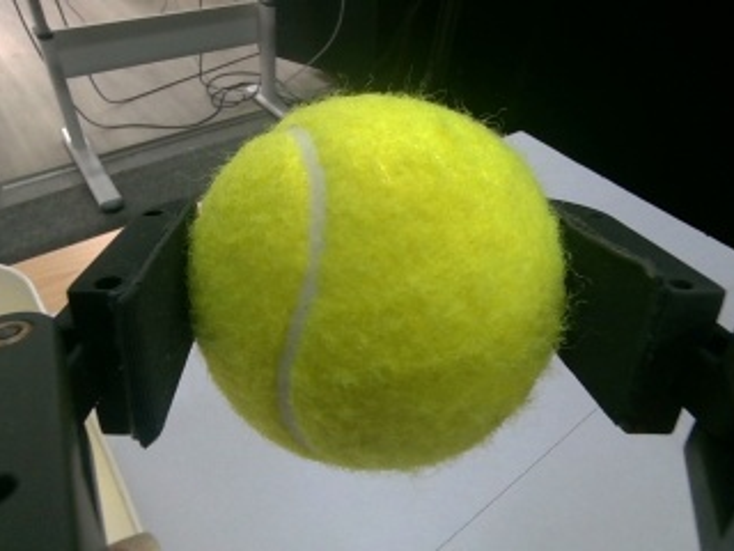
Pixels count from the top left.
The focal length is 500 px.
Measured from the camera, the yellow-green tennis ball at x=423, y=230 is 8 cm away.
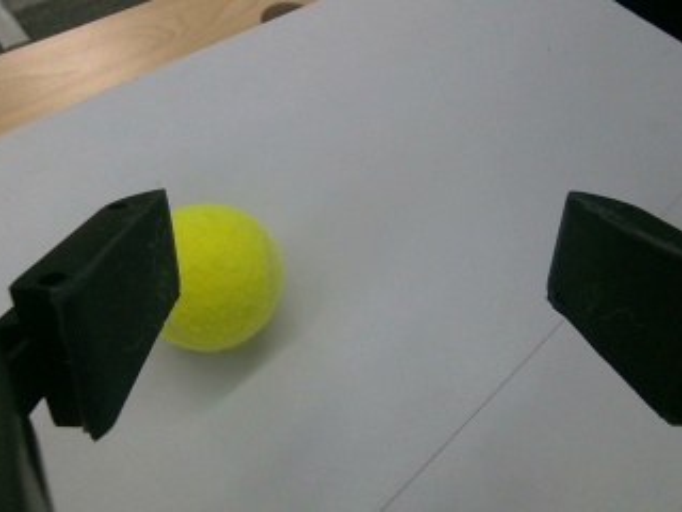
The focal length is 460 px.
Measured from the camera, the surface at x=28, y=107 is 32 cm away.
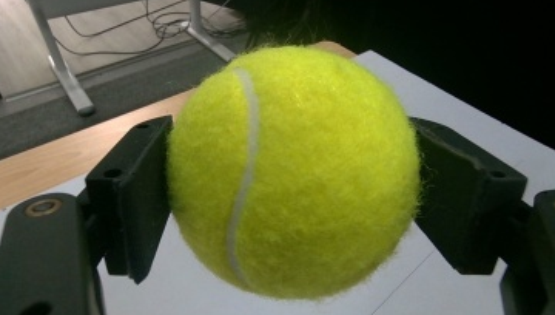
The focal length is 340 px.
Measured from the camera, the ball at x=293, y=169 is 8 cm away.
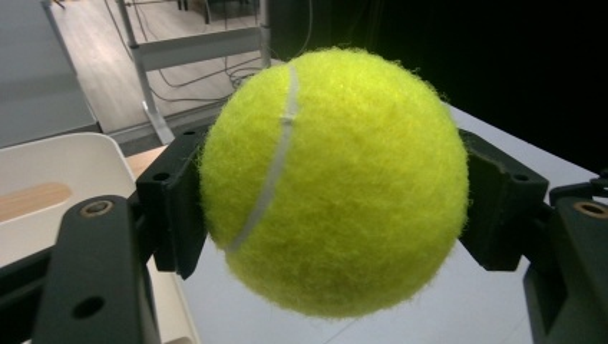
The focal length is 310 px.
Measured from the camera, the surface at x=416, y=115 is 7 cm away.
